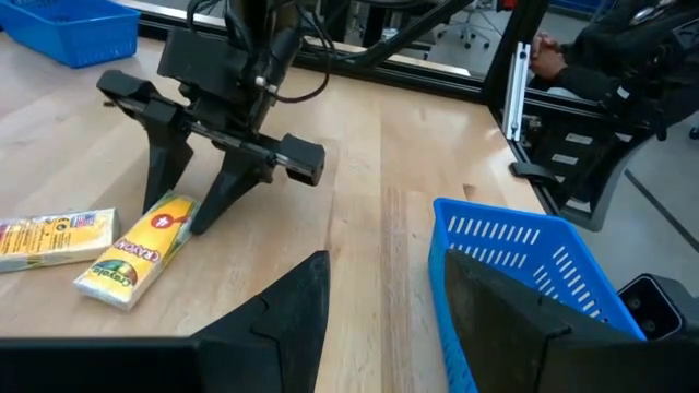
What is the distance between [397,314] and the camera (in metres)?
0.247

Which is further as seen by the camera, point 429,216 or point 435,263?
point 429,216

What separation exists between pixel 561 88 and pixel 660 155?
2.167m

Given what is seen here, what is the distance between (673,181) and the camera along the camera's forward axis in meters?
2.218

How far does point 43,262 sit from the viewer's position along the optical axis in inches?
8.75

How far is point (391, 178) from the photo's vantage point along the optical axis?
373 mm

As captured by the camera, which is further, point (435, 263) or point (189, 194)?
point (189, 194)

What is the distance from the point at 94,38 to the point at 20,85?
98 mm

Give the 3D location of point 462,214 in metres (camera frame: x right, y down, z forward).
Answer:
(0.083, 0.011, 0.268)

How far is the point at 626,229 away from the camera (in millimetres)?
1748

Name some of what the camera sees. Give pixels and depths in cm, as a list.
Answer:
- crayon pack (140,250): 22.9 cm

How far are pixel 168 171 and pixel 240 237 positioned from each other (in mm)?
74

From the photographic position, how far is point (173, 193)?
26.6 centimetres

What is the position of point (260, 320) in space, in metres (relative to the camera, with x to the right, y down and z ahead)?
(-0.017, 0.022, 0.064)

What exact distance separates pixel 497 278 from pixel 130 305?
8.54 inches

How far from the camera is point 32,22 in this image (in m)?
0.402

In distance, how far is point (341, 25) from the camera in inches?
39.53

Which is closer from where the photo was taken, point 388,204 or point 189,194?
point 189,194
